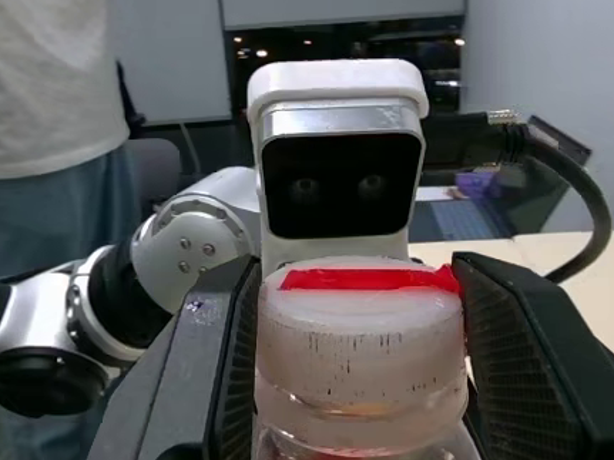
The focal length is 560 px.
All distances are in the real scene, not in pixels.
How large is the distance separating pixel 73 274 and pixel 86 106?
668 mm

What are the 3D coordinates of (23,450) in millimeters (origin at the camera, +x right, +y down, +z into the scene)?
(-423, 330, 832)

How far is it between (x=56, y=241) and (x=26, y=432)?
0.943 feet

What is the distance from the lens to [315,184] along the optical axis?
13.8 centimetres

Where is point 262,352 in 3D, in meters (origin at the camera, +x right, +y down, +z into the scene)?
(-0.008, 0.022, 0.100)

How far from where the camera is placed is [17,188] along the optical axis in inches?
33.02

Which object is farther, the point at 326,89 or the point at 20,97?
the point at 20,97

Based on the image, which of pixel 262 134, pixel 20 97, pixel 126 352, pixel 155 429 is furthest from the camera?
pixel 20 97

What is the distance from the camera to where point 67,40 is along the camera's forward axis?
2.827ft

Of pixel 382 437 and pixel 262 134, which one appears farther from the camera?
pixel 262 134

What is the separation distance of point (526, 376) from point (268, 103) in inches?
3.51

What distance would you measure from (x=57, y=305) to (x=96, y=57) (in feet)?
2.324

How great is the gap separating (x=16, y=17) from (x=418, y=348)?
34.82 inches

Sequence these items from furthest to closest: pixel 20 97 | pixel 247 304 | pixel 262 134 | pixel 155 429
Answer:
pixel 20 97, pixel 262 134, pixel 247 304, pixel 155 429

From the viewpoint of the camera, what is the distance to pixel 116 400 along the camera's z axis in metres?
0.066

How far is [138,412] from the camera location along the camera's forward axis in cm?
6.4

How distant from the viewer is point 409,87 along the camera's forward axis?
0.446ft

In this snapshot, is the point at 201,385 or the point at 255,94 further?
the point at 255,94

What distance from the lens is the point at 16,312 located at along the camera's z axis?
30.2cm

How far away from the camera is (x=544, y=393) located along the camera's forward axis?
66 mm

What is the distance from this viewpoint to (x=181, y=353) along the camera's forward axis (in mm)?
71

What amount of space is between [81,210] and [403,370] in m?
0.883

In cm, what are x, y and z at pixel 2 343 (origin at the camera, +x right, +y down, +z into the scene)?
(-16.1, 6.1, 29.4)
